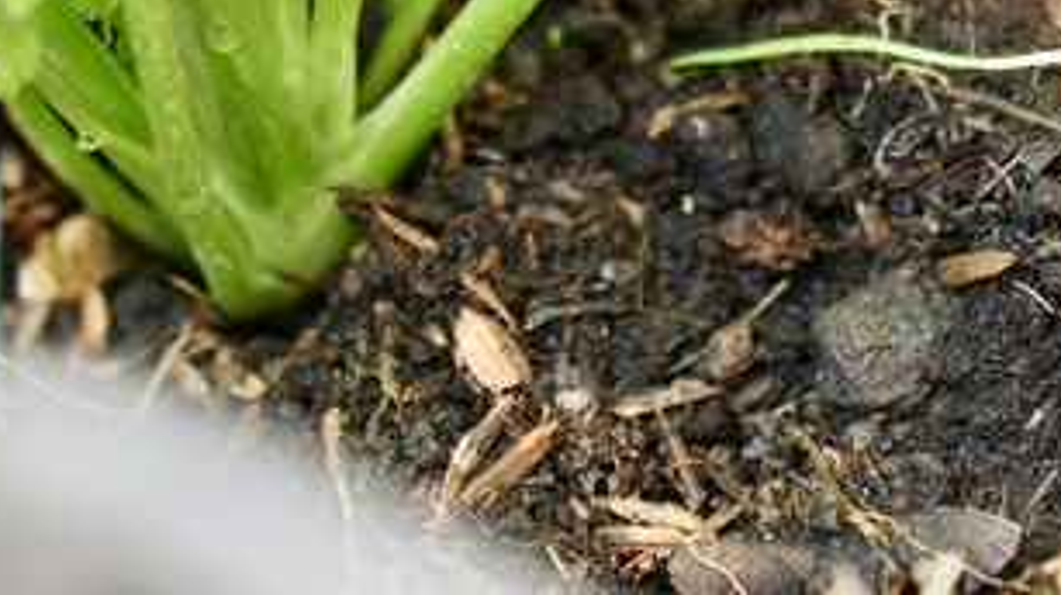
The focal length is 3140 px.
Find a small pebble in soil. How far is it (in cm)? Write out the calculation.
Position in the image: (879, 344)
Edge pixels: (831, 403), (927, 285)
Size in the image = √((927 − 831)² + (403 − 285)²) = 152 px
Physical size ≈ 1.9 cm
Depth = focal length × physical size ÷ size in the image = 3140 × 1.9 ÷ 152 = 39.2 cm
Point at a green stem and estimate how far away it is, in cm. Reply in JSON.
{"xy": [153, 15], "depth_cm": 36.0}
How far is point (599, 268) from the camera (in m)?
0.417
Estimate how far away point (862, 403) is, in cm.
39.7
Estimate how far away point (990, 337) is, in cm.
39.7
